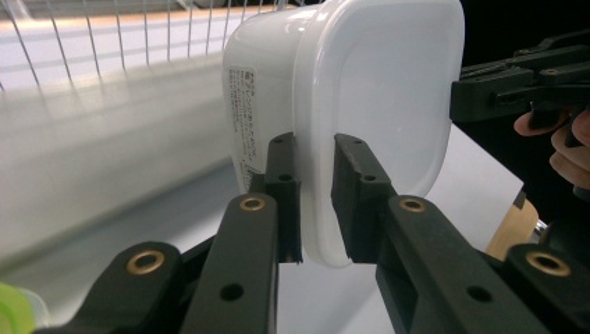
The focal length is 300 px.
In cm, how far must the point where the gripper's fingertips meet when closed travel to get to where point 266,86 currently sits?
5.1

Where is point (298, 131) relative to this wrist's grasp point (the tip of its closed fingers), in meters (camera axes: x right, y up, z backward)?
(-0.009, 0.015, -0.002)

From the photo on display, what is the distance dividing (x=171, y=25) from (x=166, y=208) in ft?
0.96

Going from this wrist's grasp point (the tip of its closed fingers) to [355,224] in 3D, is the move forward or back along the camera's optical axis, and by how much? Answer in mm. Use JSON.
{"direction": "back", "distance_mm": 28}

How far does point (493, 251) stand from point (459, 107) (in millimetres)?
283

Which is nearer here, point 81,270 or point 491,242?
point 81,270

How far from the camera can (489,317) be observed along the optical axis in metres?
0.04

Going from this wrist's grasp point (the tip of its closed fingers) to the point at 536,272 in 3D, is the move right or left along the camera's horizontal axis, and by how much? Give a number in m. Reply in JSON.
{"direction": "right", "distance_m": 0.036}

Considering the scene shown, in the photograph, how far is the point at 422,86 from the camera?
0.549ft

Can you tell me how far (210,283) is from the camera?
2.01 inches

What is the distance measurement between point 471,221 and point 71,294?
0.40 meters

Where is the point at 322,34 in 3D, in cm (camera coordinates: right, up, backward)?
(1.0, 4.7, -10.6)

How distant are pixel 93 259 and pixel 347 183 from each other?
0.21 meters

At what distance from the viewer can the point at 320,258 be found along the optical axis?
135 mm

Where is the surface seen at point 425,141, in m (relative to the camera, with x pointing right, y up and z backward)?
(0.079, 0.016, -0.183)

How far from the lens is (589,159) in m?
0.18

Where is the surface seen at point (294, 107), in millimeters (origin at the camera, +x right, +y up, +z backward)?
(0, 22, -112)

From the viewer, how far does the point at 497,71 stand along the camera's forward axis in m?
0.18

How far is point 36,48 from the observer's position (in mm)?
316

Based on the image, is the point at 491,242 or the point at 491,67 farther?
the point at 491,242

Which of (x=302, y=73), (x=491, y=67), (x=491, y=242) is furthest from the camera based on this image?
(x=491, y=242)

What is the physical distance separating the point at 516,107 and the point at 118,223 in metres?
0.28

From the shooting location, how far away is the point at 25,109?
25.3 cm

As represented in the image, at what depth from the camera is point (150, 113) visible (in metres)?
0.29

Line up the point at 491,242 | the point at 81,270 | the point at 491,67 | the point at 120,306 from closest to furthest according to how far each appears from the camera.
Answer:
the point at 120,306 < the point at 491,67 < the point at 81,270 < the point at 491,242

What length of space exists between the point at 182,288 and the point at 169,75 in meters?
0.32

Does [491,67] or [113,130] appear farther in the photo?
[113,130]
